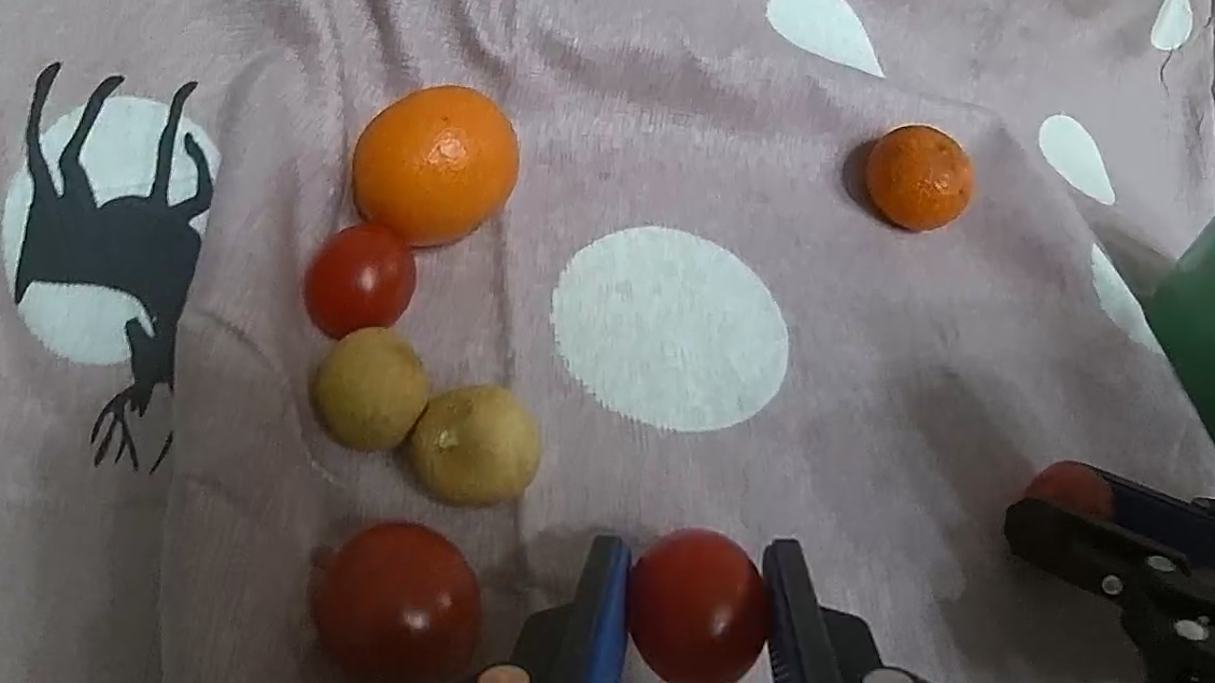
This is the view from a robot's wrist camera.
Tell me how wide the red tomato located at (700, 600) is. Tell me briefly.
Best guess: 2.5 cm.
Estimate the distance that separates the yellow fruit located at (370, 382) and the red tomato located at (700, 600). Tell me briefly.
Roughly 7.6 cm.
